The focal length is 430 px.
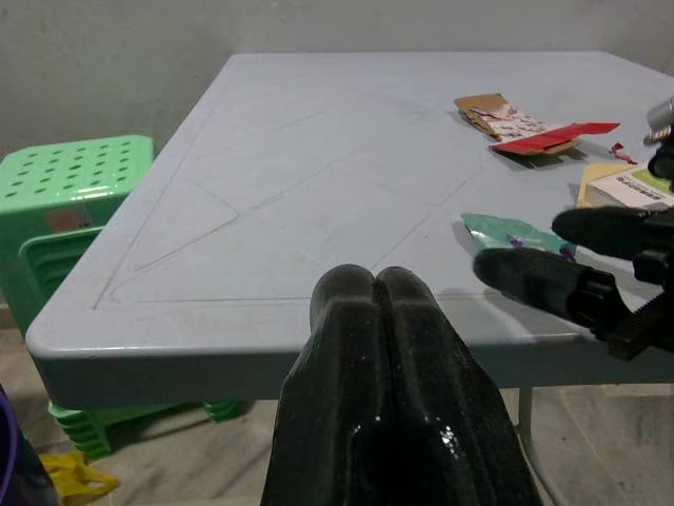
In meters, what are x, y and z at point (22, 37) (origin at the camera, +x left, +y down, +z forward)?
(0.608, -0.408, 0.812)

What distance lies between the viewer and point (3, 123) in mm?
874

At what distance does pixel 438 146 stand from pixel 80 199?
0.55 m

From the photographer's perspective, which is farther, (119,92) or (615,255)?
(119,92)

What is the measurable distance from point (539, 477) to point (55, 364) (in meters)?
0.86

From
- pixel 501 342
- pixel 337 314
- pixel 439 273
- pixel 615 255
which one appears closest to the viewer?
pixel 337 314

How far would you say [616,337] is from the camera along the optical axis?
16.4 centimetres

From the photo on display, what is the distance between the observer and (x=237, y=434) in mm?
946

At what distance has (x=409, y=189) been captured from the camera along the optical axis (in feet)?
1.18

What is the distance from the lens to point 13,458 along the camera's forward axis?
329mm

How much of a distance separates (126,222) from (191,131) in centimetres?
20.0

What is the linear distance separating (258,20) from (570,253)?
791 millimetres

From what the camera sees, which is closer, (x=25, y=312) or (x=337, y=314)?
(x=337, y=314)

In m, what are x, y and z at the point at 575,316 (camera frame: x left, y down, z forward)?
(-0.100, 0.028, 0.182)

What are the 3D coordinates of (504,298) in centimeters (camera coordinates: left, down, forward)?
(-9.6, 2.8, 24.9)

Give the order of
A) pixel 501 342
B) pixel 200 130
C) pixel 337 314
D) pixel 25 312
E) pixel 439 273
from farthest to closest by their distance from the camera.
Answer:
pixel 25 312, pixel 200 130, pixel 439 273, pixel 501 342, pixel 337 314

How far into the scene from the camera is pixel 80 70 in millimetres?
843

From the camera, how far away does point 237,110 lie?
538mm

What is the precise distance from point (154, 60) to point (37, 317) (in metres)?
0.78

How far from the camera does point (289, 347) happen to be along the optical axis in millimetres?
220

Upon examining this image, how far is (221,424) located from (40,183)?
2.008 ft

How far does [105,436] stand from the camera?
87.9 cm

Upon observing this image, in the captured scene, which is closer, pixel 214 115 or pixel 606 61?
pixel 214 115
